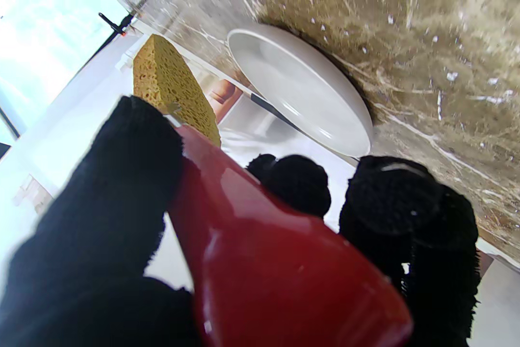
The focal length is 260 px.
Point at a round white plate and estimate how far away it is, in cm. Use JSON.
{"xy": [295, 77], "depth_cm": 38.2}
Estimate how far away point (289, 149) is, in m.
0.730
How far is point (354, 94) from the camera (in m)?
0.291
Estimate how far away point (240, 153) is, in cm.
77.1
